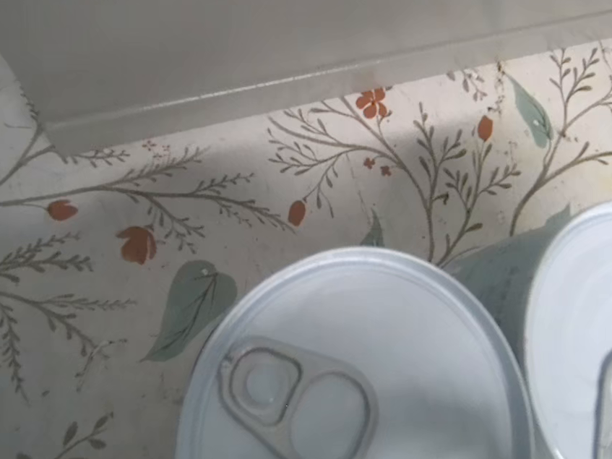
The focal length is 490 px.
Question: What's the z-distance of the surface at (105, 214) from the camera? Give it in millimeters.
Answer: Somewhere near 155 millimeters.

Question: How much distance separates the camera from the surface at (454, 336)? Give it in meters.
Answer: It's 0.107 meters away.

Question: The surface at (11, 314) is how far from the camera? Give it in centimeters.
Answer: The surface at (11, 314) sits about 14.4 centimeters away.

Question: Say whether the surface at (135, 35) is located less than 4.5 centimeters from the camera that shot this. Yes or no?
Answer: No.

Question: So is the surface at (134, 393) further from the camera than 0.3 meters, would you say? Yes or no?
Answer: No.

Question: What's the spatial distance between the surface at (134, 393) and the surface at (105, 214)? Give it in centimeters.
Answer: They're about 5.2 centimeters apart.

